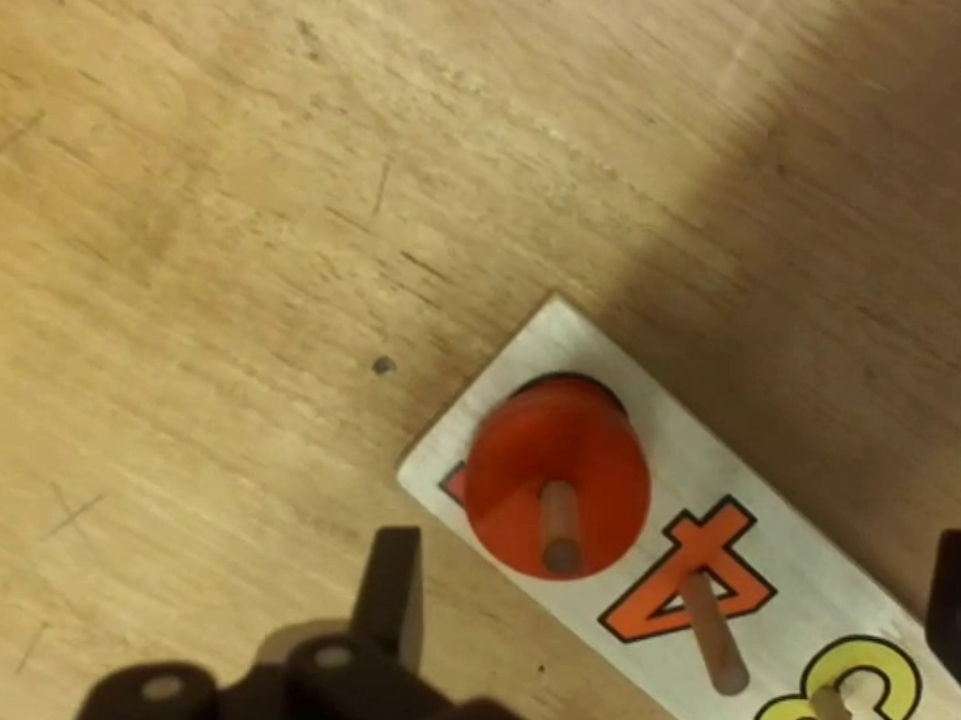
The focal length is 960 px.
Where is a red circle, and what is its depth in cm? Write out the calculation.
Position in the image: (556, 436)
Endpoints: (512, 398), (599, 571)
Apparent size = √((599 − 512)² + (571 − 398)²) = 194 px
True size ≈ 4.0 cm
Depth = focal length × true size ÷ apparent size = 960 × 4.0 ÷ 194 = 19.8 cm
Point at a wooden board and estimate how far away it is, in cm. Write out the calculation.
Position in the image: (824, 631)
Endpoints: (658, 699), (812, 525)
Apparent size = √((812 − 658)² + (699 − 525)²) = 232 px
True size ≈ 5.6 cm
Depth = focal length × true size ÷ apparent size = 960 × 5.6 ÷ 232 = 23.2 cm
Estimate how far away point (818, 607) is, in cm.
21.9
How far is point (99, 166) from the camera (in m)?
0.20
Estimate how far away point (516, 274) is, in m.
0.20
